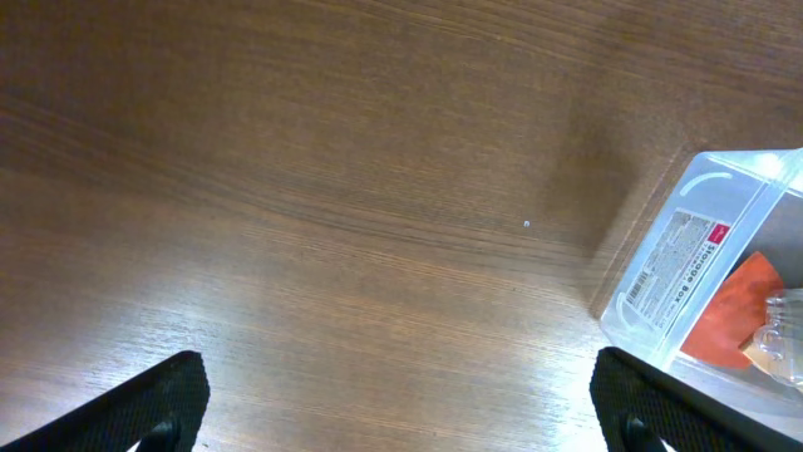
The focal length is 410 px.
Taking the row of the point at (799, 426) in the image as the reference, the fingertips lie above it.
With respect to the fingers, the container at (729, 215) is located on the right.
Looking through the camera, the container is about 24 centimetres away.
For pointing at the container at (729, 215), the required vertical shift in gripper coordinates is down.
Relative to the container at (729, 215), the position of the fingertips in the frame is lower.
